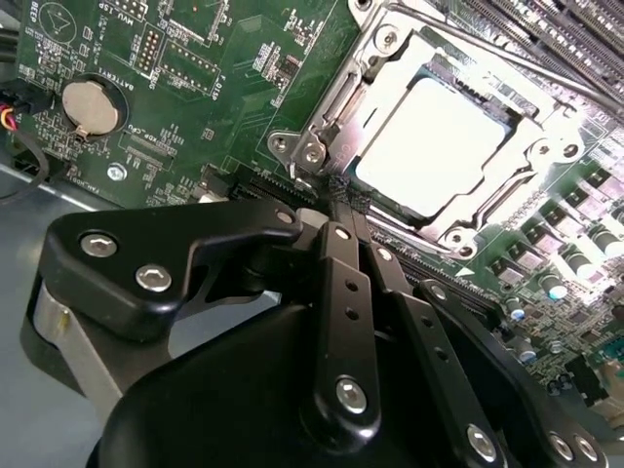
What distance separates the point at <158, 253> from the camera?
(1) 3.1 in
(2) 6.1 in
1
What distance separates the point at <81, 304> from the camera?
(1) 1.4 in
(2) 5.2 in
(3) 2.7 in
3
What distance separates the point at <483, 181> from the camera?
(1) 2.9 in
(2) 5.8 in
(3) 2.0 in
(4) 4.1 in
2
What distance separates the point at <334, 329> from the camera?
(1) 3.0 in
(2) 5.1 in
1
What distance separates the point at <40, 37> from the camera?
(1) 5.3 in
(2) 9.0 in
1
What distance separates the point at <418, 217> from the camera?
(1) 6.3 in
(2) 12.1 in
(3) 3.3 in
1
